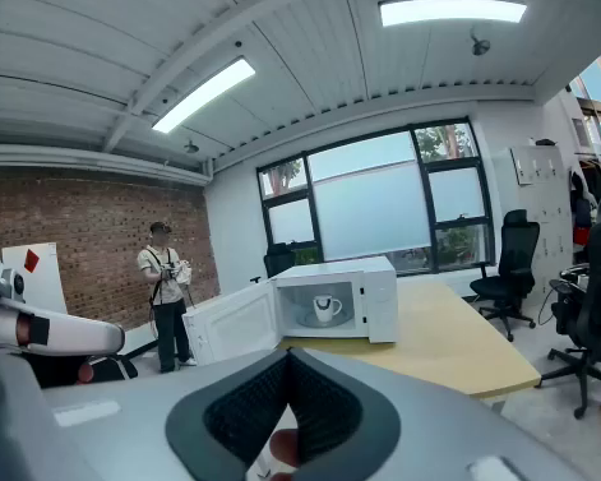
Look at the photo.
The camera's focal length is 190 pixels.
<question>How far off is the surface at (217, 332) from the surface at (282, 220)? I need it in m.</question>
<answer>3.0</answer>
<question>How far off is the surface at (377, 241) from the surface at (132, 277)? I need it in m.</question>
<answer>3.6</answer>
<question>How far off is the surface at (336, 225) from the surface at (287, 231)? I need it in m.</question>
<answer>0.8</answer>
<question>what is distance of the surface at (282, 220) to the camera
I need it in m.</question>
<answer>3.3</answer>
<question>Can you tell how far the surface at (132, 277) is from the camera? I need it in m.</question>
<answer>2.1</answer>
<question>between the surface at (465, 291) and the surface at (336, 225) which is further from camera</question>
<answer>surface at (336, 225)</answer>
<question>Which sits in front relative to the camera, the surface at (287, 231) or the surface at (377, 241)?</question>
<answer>surface at (377, 241)</answer>
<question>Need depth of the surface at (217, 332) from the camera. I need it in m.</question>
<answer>0.4</answer>
